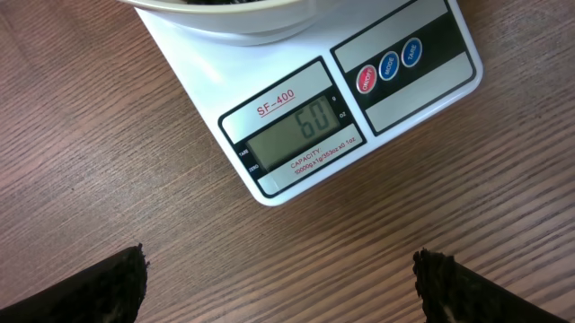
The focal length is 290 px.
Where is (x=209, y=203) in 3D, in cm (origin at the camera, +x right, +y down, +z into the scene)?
(-5.1, 2.6, 18.8)

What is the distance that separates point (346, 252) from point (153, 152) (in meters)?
0.140

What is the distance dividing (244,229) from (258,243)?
0.013m

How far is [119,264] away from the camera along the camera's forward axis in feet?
0.268

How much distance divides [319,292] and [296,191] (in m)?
0.075

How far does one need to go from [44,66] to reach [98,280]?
0.571 ft

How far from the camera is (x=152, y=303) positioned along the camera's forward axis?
196 millimetres

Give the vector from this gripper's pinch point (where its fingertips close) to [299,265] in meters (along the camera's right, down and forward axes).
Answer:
(0.008, 0.034, 0.097)

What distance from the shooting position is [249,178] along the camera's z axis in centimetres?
16.9

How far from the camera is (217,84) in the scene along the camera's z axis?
15.9 centimetres

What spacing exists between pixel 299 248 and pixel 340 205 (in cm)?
3.9

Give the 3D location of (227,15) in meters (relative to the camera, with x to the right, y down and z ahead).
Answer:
(-0.017, -0.041, 0.080)

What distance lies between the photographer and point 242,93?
0.159 meters

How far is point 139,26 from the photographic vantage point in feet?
0.580

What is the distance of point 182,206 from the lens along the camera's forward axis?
18.8 cm

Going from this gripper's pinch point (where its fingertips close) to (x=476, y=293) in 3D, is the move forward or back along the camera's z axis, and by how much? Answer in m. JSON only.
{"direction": "back", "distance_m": 0.025}

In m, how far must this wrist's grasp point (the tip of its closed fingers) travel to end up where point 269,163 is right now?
0.080

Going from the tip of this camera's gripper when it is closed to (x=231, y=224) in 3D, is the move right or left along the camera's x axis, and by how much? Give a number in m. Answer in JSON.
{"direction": "left", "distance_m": 0.036}

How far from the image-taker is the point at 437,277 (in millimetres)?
88

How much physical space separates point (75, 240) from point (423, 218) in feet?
0.750

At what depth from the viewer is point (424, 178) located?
0.186 m

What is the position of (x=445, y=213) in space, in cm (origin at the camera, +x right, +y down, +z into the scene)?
(10.1, 3.3, 18.8)
